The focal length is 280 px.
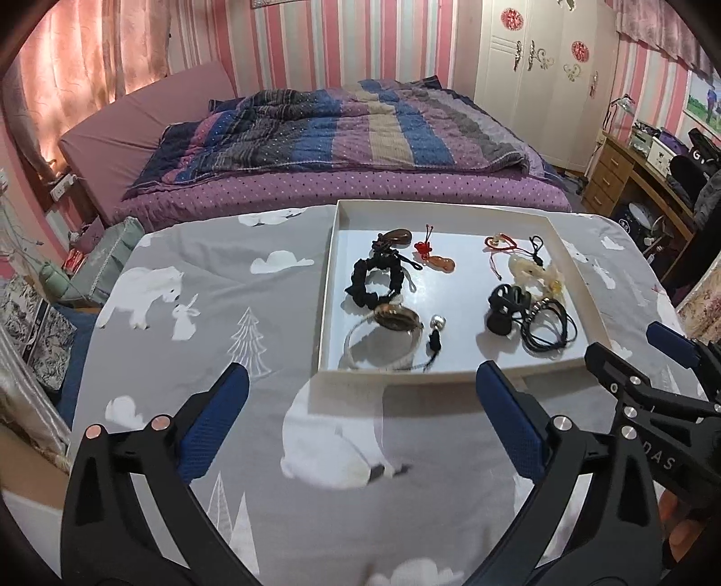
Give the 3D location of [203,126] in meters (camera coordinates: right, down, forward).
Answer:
(-0.865, -0.886, 1.172)

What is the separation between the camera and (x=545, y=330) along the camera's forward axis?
273mm

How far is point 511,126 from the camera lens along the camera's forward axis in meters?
1.913

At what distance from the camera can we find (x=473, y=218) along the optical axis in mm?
365

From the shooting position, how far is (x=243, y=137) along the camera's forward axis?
1.213 metres

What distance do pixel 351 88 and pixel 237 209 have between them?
5.733 feet

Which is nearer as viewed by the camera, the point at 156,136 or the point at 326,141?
the point at 326,141

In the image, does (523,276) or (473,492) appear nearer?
(473,492)

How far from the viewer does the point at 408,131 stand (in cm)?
115.3

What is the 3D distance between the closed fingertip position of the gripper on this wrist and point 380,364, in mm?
131

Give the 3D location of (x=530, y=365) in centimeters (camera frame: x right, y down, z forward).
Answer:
(15.6, 7.2, 21.4)

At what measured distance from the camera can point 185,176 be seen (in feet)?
3.349

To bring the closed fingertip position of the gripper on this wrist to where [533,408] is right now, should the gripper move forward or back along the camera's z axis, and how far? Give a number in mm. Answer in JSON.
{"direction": "back", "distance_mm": 59}

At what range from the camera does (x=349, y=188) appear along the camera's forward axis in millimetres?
974

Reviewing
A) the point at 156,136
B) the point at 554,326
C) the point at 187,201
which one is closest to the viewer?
the point at 554,326

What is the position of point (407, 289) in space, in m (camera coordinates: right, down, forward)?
(0.053, 0.002, 0.310)

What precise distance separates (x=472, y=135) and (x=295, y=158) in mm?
864

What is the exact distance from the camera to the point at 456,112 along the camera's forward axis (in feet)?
4.640

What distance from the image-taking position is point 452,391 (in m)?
0.237

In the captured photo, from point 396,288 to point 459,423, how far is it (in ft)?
0.508

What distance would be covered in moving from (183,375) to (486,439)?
0.997ft

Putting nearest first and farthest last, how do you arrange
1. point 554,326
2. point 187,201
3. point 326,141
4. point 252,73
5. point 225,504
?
point 225,504 < point 554,326 < point 187,201 < point 326,141 < point 252,73

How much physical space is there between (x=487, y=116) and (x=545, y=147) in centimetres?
113.5

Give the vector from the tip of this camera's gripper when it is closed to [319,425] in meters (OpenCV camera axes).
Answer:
(-0.035, 0.084, 0.088)

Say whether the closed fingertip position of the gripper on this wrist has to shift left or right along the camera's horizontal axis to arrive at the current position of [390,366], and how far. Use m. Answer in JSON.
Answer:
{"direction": "right", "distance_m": 0.028}

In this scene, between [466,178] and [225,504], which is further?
[466,178]

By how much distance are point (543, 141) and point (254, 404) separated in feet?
9.704
